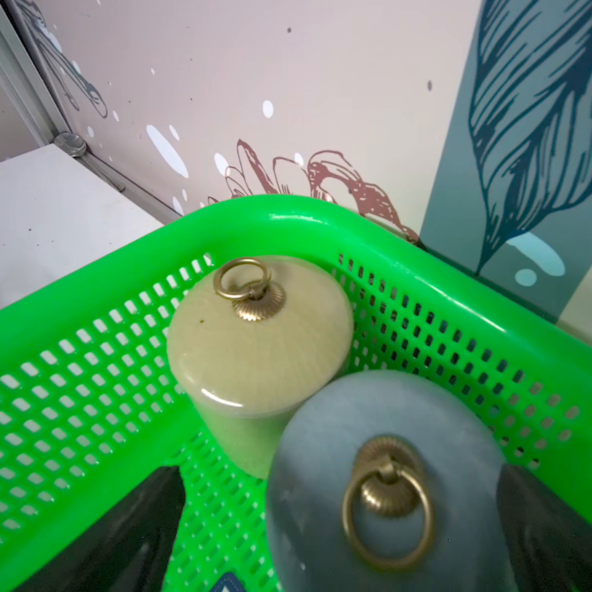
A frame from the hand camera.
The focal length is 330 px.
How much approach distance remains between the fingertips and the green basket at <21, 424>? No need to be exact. 0.04 m
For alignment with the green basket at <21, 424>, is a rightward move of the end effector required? no
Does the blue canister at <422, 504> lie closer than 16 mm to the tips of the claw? no
